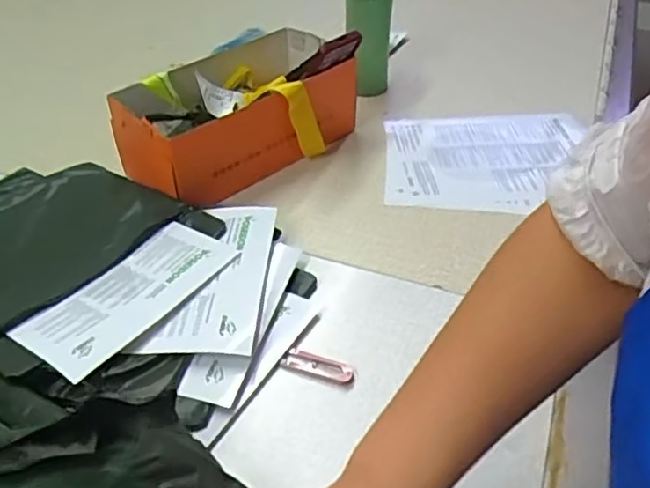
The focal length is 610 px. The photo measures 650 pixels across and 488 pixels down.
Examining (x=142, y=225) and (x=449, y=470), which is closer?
(x=449, y=470)

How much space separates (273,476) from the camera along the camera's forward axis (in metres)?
0.487

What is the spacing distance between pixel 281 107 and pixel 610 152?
0.496m

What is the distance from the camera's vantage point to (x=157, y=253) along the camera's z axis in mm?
648

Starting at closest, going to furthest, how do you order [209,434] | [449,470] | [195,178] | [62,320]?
1. [449,470]
2. [209,434]
3. [62,320]
4. [195,178]

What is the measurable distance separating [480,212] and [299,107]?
0.269m

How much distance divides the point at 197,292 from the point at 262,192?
0.230 meters

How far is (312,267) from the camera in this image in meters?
0.679

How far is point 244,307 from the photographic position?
0.600 meters

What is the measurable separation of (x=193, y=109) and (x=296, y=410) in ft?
1.588

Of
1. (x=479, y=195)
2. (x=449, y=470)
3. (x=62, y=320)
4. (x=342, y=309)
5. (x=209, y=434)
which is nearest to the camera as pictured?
(x=449, y=470)

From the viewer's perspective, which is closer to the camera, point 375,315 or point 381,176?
point 375,315

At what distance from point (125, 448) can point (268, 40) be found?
64.4 cm

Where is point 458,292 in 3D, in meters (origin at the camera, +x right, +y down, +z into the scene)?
(0.143, 0.051, 0.661)

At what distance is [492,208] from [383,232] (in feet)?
0.501

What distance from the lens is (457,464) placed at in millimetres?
358

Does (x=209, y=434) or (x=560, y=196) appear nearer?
(x=560, y=196)

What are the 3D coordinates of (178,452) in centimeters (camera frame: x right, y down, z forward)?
(-10.3, 14.6, 42.6)

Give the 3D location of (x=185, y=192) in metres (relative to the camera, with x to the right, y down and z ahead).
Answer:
(-0.168, -0.062, 0.730)

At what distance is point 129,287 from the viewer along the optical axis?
2.007 feet

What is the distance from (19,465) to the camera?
1.387 ft

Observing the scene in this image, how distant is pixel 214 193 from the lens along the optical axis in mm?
766

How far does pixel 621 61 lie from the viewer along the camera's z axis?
1114 millimetres
